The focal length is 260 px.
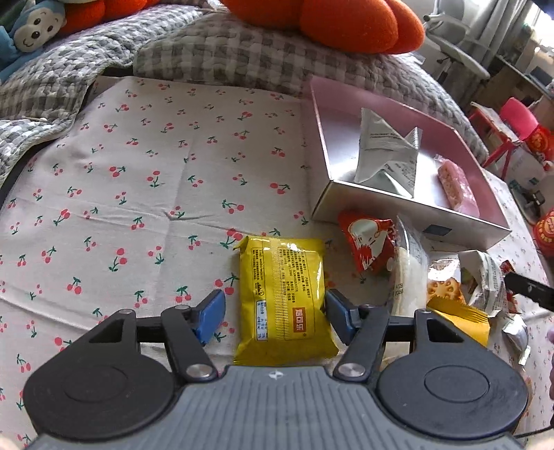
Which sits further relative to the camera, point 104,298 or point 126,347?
point 104,298

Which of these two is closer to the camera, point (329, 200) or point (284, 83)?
point (329, 200)

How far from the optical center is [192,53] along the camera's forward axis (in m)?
0.262

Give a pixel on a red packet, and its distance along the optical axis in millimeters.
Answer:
[367, 242], 173 millimeters

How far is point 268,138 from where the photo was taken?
255mm

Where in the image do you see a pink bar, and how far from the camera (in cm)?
[457, 187], 25.1 cm

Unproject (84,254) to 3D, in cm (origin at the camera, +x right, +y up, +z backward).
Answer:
(-14.2, -1.4, -15.4)

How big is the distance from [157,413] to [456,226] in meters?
0.262

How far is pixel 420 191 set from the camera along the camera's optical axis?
26.4cm

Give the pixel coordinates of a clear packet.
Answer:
(409,273)

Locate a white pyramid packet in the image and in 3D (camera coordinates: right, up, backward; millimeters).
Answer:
(388,156), at (105, 73, -214)

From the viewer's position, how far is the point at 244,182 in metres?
0.219

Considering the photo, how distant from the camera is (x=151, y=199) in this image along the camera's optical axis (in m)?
0.192

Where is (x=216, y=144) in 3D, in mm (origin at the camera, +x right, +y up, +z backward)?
(-57, 89, -238)

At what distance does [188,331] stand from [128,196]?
0.509 ft

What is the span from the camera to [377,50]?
0.271m

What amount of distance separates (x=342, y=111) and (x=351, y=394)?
345 millimetres

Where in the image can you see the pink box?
(409, 215)

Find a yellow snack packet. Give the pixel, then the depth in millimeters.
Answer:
(282, 270), 159 millimeters

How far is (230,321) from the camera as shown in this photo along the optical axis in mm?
157

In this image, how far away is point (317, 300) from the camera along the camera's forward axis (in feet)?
0.487

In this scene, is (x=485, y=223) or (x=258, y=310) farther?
(x=485, y=223)

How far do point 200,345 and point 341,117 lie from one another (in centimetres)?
32.2
